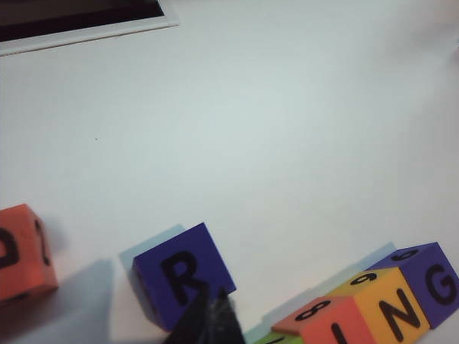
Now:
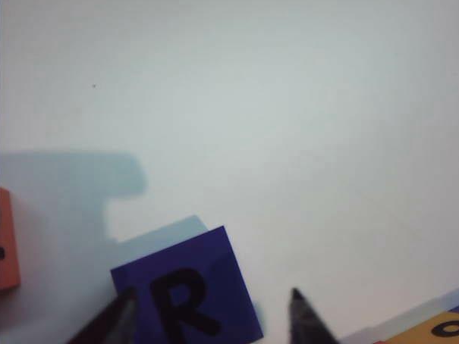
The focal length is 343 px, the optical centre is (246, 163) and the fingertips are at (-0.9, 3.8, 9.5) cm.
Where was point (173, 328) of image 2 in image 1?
[178, 289]
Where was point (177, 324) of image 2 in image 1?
[181, 287]
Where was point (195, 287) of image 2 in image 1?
[190, 262]
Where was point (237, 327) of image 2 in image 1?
[219, 284]
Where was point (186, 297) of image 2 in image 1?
[184, 269]
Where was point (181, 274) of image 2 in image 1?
[180, 255]
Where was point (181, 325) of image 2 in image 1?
[184, 287]
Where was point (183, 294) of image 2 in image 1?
[183, 267]
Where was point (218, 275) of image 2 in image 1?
[204, 253]
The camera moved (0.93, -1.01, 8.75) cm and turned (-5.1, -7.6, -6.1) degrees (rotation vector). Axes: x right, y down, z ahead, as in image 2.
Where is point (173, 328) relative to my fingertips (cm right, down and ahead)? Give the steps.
Match in image 1: (178, 289)
Lens distortion: small
Corrected for the turn = (178, 289) rotated by (5.1, 7.6, 6.1) degrees = (215, 248)
Disparity in y = 248 − 328 = -80 px
Pixels from centre = 248 − 163 = 85 px
Depth = (focal length × move down − pixels from centre × move ahead) ÷ disparity = (343 × (-1.01) − 85 × 8.75) ÷ (-80) = (-346.43 − 743.75) ÷ (-80) = -1090.18 ÷ (-80) = 13.6 cm
Right of the camera = (x − centre x) × depth ÷ focal length = (173 − 246) × 13.6 ÷ 343 = -2.9 cm
Down from the camera = (y − centre y) × depth ÷ focal length = (328 − 163) × 13.6 ÷ 343 = 6.5 cm
Offset = (right, down, depth) − fingertips = (-2.9, 6.5, 13.6) − (-0.9, 3.8, 9.5) = (-2.0, 2.7, 4.1) cm
Between the fingers? no
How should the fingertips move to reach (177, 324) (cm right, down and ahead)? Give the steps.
Match in image 1: (181, 287)
Lens distortion: small
Corrected for the turn = (181, 287) rotated by (5.1, 7.6, 6.1) degrees = (218, 247)
Disparity in y = 247 − 324 = -77 px
Pixels from centre = 247 − 163 = 84 px
Depth = (focal length × move down − pixels from centre × move ahead) ÷ disparity = (343 × (-1.01) − 84 × 8.75) ÷ (-77) = (-346.43 − 735) ÷ (-77) = -1081.43 ÷ (-77) = 14.0 cm
Right of the camera = (x − centre x) × depth ÷ focal length = (177 − 246) × 14.0 ÷ 343 = -2.8 cm
Down from the camera = (y − centre y) × depth ÷ focal length = (324 − 163) × 14.0 ÷ 343 = 6.6 cm
Offset = (right, down, depth) − fingertips = (-2.8, 6.6, 14.0) − (-0.9, 3.8, 9.5) = (-1.9, 2.8, 4.5) cm
Between the fingers? no
